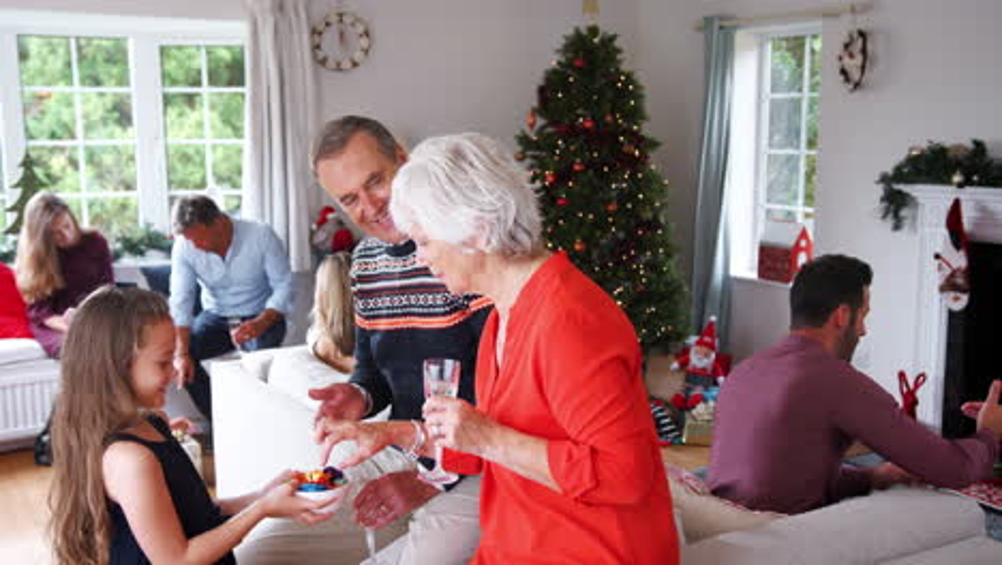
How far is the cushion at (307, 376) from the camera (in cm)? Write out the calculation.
Edges: (267, 382), (349, 374)
Physical size ≈ 31.5 cm
Size in pixels = √((349 - 267)² + (382 - 374)²) = 82 px
Focal length ≈ 920 px
Distance from the camera = focal length × physical size / size in pixels = 920 × 31.5 / 82 = 353.4 cm
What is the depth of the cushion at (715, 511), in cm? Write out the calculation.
Edges: (667, 464), (781, 517)
Physical size ≈ 26.5 cm
Size in pixels = √((781 - 667)² + (517 - 464)²) = 126 px
Distance from the camera = focal length × physical size / size in pixels = 920 × 26.5 / 126 = 193.5 cm
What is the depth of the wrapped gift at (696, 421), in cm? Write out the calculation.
Edges: (702, 401), (702, 446)
Physical size ≈ 23.5 cm
Size in pixels = 446 - 401 = 45 px
Distance from the camera = focal length × physical size / size in pixels = 920 × 23.5 / 45 = 480.4 cm
